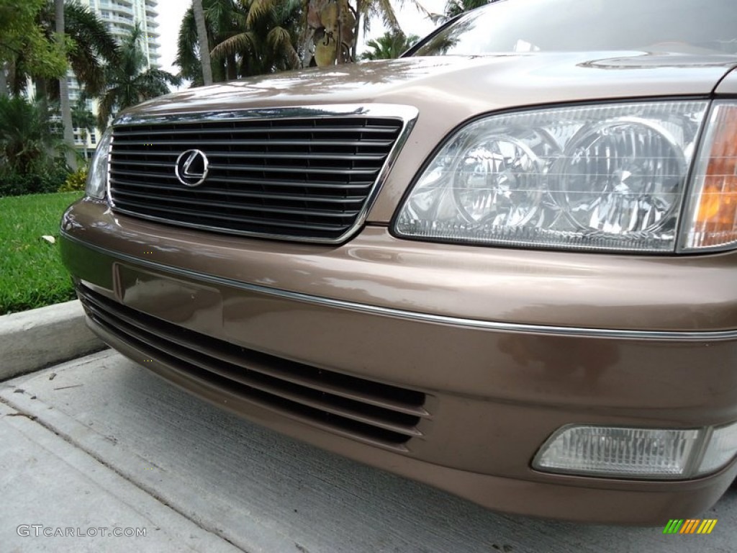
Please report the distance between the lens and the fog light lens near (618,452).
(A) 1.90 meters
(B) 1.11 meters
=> B
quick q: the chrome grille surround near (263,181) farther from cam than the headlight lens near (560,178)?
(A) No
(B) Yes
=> B
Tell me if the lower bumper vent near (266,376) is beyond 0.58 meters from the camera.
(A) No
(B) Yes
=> B
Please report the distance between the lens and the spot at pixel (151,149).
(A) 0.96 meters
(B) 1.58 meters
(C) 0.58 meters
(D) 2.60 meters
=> B
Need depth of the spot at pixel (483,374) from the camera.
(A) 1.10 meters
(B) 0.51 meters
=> A
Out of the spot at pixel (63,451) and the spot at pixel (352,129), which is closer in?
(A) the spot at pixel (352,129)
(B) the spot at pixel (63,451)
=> A
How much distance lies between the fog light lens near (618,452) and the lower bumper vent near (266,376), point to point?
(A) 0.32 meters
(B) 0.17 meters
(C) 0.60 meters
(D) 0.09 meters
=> C
